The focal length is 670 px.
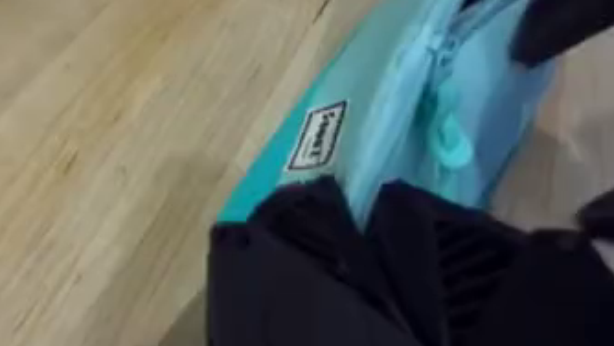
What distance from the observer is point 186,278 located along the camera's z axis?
24.1 centimetres

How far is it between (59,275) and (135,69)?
108mm

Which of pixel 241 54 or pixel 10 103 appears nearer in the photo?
pixel 10 103

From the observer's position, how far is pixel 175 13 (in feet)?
1.064

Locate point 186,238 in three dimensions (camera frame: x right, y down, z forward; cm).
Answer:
(-4.6, 2.5, 25.1)

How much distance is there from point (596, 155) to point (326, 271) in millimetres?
265

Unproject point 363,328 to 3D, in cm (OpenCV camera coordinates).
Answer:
(0.9, 2.7, 12.2)

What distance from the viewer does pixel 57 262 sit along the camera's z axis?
22.7 cm

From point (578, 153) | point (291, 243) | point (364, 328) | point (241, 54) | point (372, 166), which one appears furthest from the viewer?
point (578, 153)

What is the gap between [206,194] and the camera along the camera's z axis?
0.874 ft

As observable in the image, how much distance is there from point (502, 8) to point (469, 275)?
14.1cm

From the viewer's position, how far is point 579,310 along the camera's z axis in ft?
0.428

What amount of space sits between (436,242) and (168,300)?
0.379ft

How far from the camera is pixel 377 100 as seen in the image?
0.694ft

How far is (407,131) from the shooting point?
0.706 feet

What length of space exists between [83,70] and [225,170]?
0.078 meters

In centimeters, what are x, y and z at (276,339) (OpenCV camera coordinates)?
(-0.6, 2.9, 11.9)

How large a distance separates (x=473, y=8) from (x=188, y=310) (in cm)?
14.7

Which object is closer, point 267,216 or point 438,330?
point 438,330

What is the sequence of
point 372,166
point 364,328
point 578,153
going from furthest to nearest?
1. point 578,153
2. point 372,166
3. point 364,328

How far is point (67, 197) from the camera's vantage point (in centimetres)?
24.3

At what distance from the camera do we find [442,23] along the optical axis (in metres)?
0.223
